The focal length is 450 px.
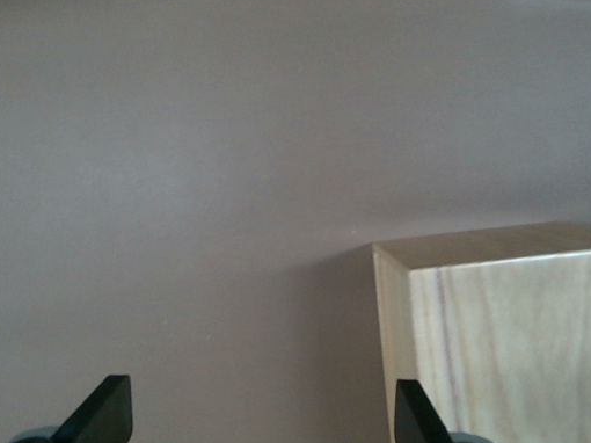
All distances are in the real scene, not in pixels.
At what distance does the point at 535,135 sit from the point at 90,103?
2.042ft

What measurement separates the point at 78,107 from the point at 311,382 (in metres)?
0.515

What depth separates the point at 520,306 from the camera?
428 millimetres

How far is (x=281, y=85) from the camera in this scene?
0.625m

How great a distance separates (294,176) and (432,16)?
0.939ft

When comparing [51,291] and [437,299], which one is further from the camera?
[51,291]

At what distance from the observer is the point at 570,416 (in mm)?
436

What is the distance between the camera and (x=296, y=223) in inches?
25.12

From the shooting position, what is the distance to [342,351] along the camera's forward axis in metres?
0.650

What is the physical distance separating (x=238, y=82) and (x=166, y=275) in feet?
0.953

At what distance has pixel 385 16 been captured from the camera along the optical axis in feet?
2.026

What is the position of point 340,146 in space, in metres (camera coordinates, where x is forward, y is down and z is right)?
(0.630, -0.104, 0.062)

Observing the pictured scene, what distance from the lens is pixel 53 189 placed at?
63.8 cm

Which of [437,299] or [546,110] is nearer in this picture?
[437,299]

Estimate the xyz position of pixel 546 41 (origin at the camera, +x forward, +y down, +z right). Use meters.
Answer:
(0.618, -0.246, 0.342)

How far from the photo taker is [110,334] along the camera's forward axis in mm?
653

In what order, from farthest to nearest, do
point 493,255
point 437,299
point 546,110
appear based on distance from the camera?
point 546,110
point 493,255
point 437,299

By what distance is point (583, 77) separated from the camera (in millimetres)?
621

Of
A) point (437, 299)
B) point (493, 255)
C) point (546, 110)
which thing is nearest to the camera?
point (437, 299)

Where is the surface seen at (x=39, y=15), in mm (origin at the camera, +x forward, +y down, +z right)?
(622, -284, -354)

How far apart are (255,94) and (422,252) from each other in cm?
31.2

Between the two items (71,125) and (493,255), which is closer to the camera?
(493,255)

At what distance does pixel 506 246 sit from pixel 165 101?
0.478 m
